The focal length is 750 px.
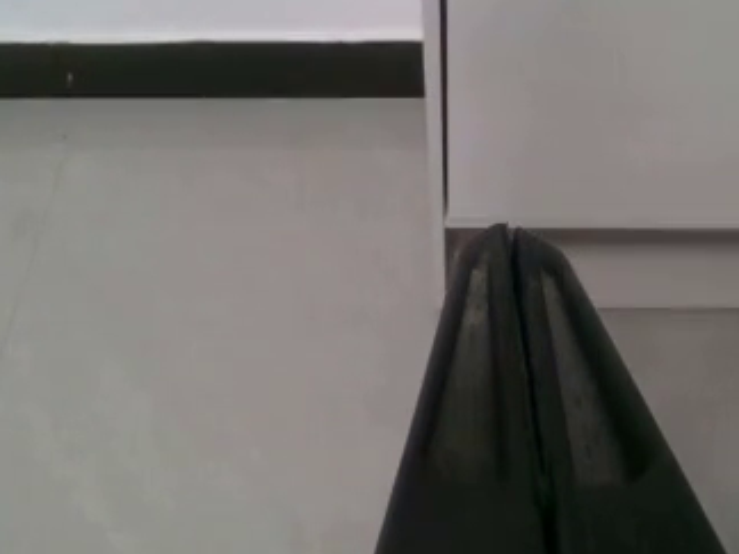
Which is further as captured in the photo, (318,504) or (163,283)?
(163,283)

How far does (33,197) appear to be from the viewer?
78.0 centimetres

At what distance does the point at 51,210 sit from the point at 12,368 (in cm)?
16.8

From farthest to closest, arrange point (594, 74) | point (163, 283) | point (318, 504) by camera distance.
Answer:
point (163, 283)
point (318, 504)
point (594, 74)

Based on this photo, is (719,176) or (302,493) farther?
(302,493)

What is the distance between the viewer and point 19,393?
0.671 meters

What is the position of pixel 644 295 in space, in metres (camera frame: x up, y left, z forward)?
(-0.017, -0.251, 0.660)

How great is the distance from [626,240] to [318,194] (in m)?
0.305

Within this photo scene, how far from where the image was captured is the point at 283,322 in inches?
27.14

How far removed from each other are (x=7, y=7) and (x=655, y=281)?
67.1cm

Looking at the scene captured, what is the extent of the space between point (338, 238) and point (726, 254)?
0.367 m

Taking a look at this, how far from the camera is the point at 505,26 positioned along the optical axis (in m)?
0.405

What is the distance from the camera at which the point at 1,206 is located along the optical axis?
776 mm

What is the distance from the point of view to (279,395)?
65.4cm

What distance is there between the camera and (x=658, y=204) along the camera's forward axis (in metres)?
0.528

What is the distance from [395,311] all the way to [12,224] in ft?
1.269

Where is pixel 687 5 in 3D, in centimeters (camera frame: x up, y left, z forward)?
(14.6, -17.1, 38.6)

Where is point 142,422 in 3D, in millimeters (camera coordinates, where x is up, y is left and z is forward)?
(-123, 189, 649)

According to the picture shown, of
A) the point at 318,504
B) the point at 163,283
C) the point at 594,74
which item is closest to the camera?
the point at 594,74

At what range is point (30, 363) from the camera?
68.6cm

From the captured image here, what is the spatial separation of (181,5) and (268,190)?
19.4 centimetres

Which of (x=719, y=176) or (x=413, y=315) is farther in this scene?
(x=413, y=315)

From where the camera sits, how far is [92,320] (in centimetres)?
70.3
